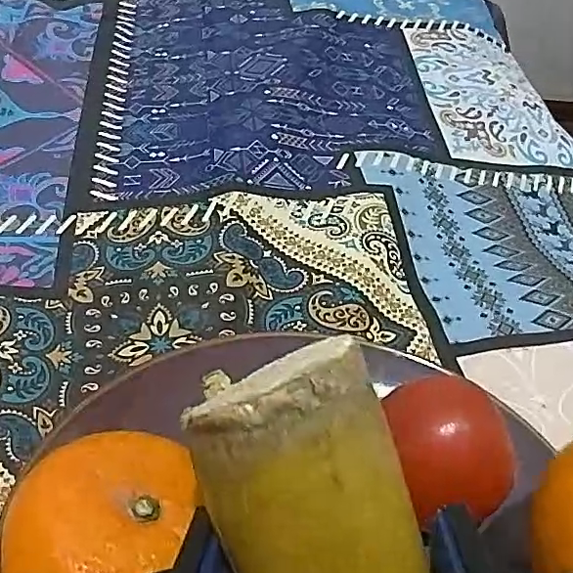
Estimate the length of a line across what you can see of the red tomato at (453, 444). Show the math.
Actual span ≈ 4.7 cm
Edges: (432, 375), (476, 520)
Span in the image = √((476 − 432)² + (520 − 375)²) = 152 px
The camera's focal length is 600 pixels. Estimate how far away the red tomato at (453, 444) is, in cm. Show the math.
Depth = focal length × actual span / span in the image = 600 × 4.7 / 152 = 18.6 cm
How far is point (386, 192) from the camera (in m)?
0.304
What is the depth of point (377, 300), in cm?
26.6
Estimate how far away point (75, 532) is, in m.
0.118
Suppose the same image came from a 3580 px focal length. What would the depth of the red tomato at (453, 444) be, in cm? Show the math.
Depth = focal length × actual span / span in the image = 3580 × 4.7 / 152 = 110.7 cm
